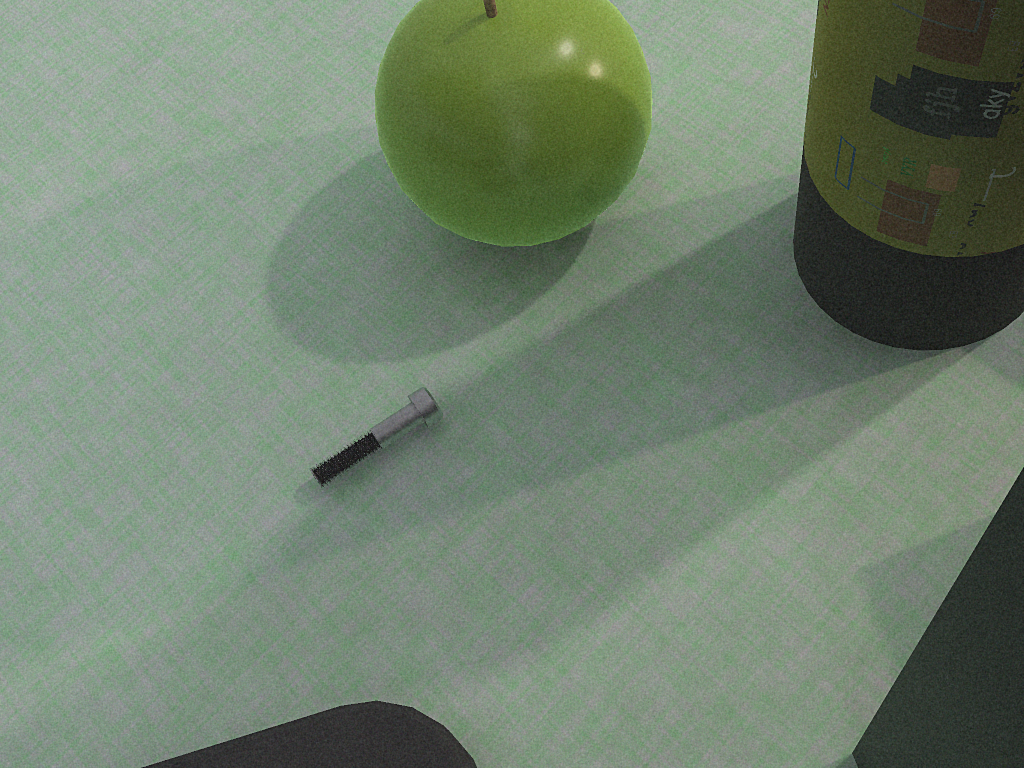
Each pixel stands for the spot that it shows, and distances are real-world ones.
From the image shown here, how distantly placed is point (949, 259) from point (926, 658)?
109 mm

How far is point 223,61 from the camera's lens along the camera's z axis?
1.154 feet

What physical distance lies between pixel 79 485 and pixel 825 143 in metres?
0.20

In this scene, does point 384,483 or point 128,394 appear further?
point 128,394

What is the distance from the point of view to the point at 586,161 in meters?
0.26

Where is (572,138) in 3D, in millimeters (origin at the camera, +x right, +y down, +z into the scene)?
(14, -55, 256)

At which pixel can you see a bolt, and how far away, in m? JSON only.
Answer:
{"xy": [382, 434], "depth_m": 0.275}

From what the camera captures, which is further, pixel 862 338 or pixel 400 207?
pixel 400 207

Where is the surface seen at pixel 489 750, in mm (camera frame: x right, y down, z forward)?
(-5, 78, 244)

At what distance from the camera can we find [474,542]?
0.27m

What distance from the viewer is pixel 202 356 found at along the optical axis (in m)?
0.30

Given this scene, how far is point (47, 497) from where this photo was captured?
29.0 cm

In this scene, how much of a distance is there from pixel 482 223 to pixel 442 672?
4.07 inches

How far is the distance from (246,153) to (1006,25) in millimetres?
218

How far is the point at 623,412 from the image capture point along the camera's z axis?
0.28 metres

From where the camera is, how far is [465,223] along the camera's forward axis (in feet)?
0.90

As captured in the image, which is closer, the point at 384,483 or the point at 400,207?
the point at 384,483

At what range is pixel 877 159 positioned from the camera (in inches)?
8.69
